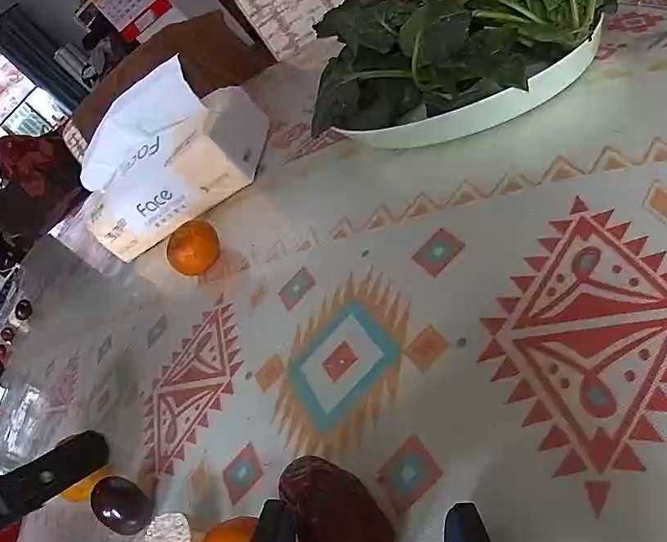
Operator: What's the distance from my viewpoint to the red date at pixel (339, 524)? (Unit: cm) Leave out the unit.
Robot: 11.7
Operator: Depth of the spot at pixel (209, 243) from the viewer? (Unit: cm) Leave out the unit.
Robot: 29.0
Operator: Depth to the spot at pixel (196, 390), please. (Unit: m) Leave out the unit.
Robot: 0.229
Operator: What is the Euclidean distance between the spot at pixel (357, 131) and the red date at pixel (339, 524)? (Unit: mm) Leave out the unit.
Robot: 195
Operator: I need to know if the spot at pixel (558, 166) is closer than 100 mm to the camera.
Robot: Nope.
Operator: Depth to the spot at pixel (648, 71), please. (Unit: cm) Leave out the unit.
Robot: 19.5
